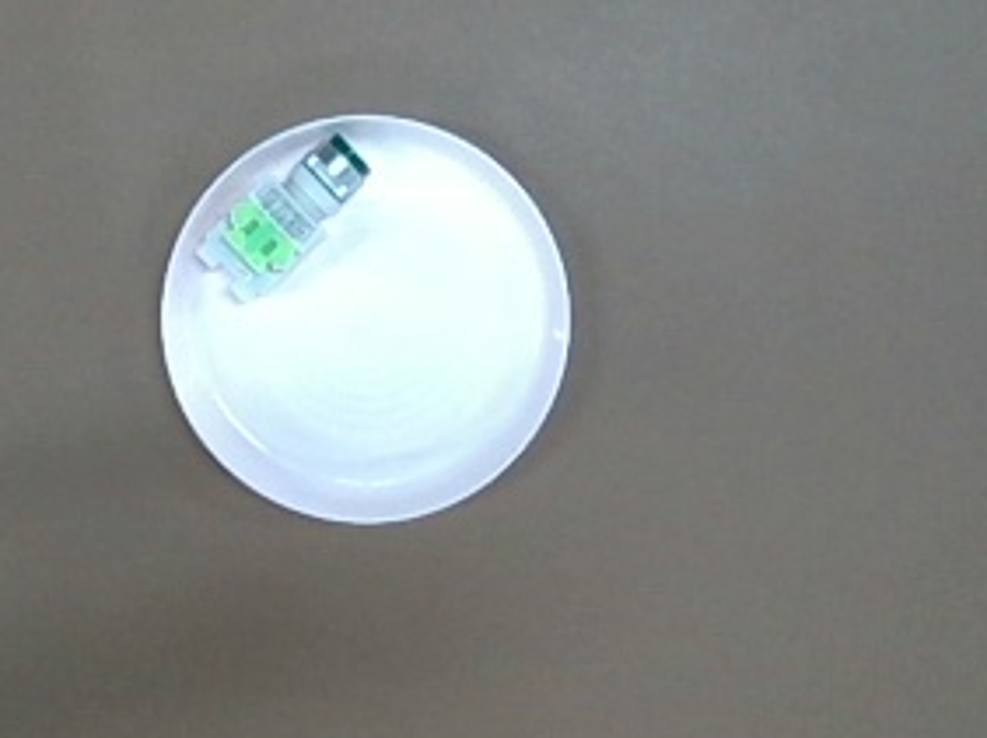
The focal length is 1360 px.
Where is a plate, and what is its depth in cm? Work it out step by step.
Pixel: (379, 386)
Edges: (162, 320), (568, 320)
Span in pixels = 568 - 162 = 406 px
Physical span: about 18.5 cm
Distance from the camera = focal length * physical span / span in pixels = 1360 * 18.5 / 406 = 62.0 cm
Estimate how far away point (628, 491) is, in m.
0.64
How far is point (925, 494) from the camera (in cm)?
63.4
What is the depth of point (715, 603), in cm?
64.2
